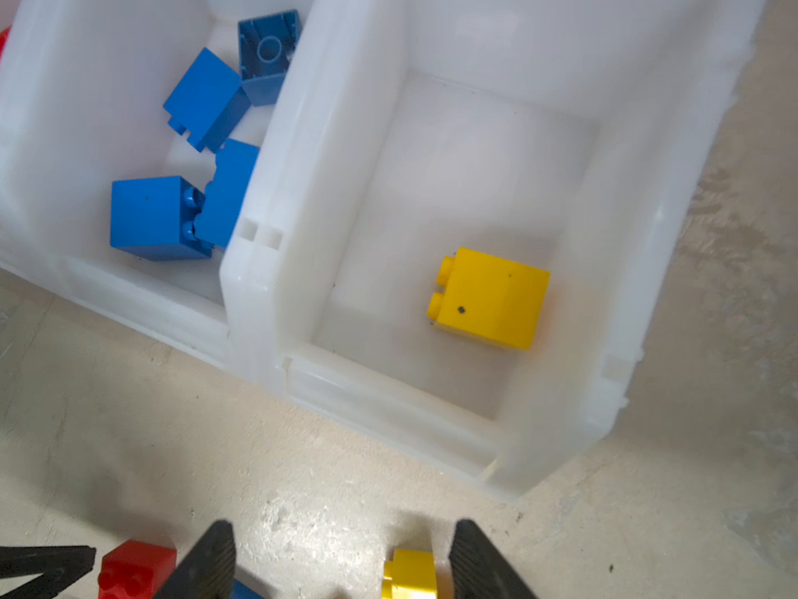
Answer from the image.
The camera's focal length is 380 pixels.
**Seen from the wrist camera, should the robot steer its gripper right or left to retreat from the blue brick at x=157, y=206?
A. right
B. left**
A

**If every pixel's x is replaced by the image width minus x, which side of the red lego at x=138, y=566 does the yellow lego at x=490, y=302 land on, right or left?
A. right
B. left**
B

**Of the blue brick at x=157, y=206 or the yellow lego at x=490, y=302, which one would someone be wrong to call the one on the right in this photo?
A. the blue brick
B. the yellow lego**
A

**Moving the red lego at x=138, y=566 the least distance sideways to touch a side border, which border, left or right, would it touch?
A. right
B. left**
B

